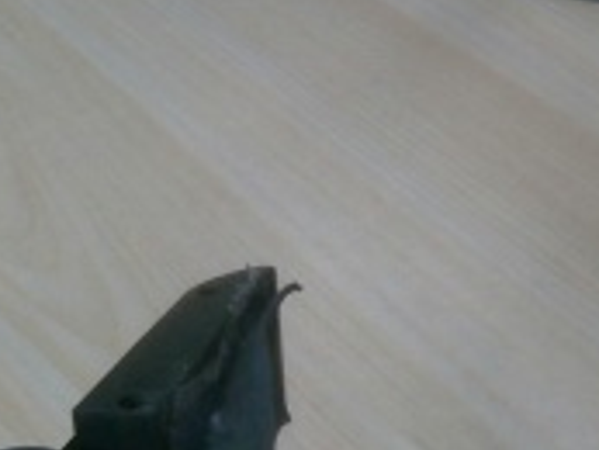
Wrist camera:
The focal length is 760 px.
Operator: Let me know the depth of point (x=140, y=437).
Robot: Approximately 6.8 centimetres.
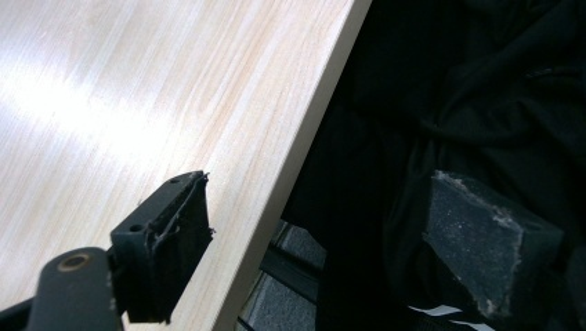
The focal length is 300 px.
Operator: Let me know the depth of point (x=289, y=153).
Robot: Approximately 13.9 centimetres.
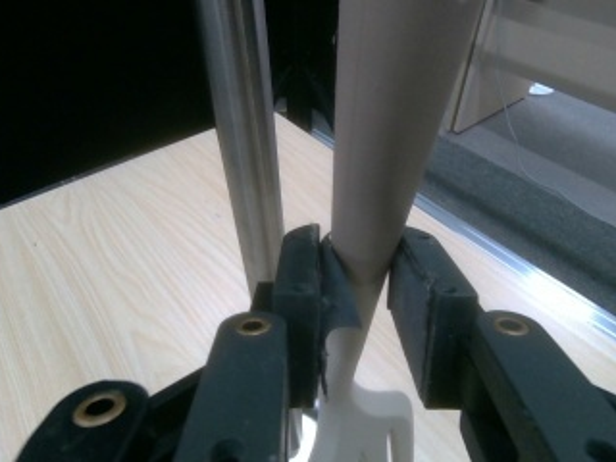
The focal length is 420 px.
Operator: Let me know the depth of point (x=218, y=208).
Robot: Approximately 54.6 centimetres.
